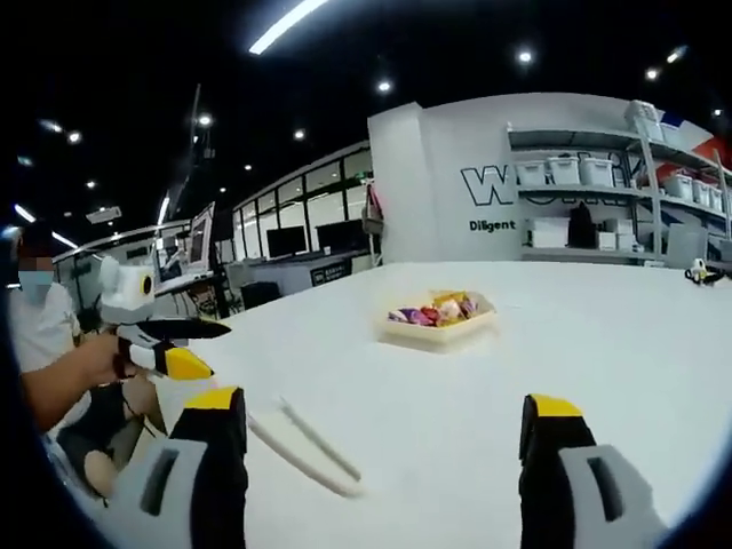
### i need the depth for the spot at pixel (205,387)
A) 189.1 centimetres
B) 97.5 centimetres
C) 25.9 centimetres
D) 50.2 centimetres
C

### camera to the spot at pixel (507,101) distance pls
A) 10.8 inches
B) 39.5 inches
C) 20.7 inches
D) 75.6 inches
D

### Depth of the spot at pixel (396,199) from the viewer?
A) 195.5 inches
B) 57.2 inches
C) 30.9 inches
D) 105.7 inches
D

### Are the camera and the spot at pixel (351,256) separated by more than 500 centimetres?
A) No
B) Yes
A

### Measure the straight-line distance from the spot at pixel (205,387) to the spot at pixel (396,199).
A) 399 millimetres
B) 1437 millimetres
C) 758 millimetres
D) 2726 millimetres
D

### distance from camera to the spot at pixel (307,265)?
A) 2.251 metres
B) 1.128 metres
A

